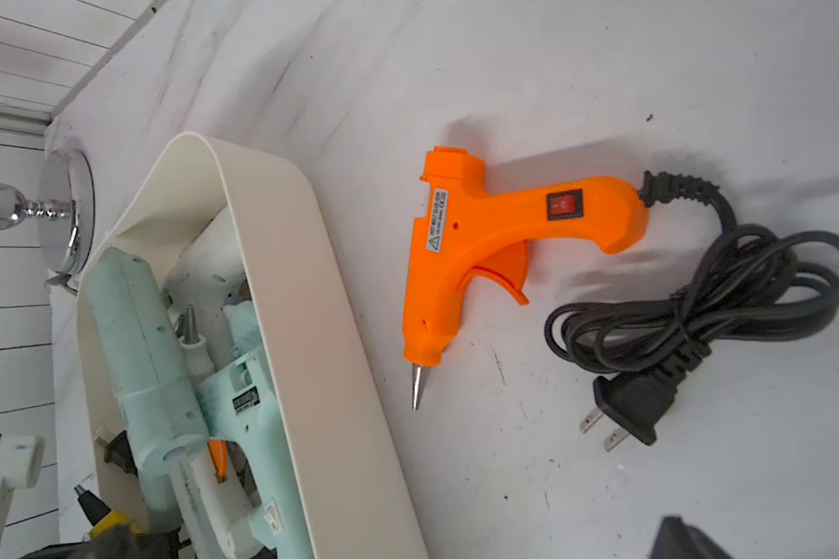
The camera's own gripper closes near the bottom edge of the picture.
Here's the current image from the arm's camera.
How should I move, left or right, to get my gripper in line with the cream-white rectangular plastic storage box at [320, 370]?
Left
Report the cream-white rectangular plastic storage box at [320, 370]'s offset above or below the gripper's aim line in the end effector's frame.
88 mm down
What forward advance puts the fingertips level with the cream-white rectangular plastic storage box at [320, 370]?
About 161 mm
